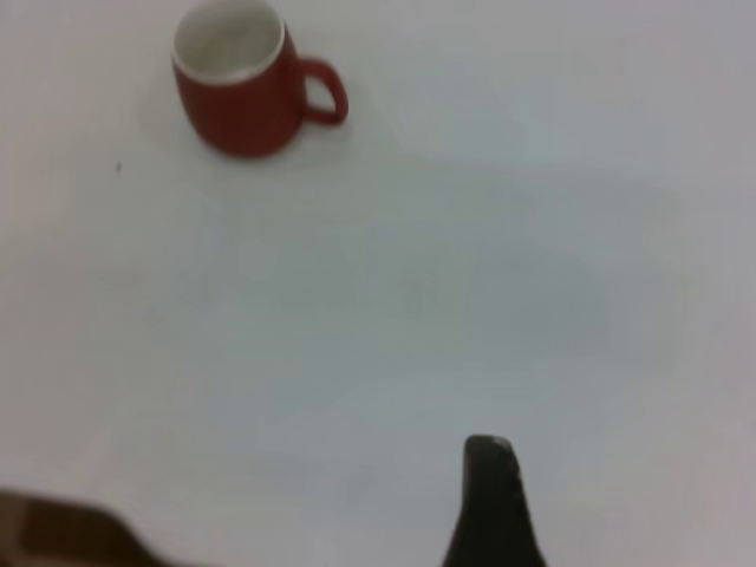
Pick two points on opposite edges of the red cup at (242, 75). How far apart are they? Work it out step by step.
Actual span ≈ 8.8 cm
Endpoints: (183, 101), (296, 53)
Span in pixels = √((296 − 183)² + (101 − 53)²) = 123 px
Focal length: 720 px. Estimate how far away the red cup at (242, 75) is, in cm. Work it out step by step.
Distance from the camera = focal length × actual span ÷ span in pixels = 720 × 8.8 ÷ 123 = 51.5 cm
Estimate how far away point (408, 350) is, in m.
0.49
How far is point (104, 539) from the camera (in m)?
0.45
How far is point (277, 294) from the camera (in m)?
0.51
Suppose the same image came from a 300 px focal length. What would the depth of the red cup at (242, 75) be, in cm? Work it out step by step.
Distance from the camera = focal length × actual span ÷ span in pixels = 300 × 8.8 ÷ 123 = 21.5 cm
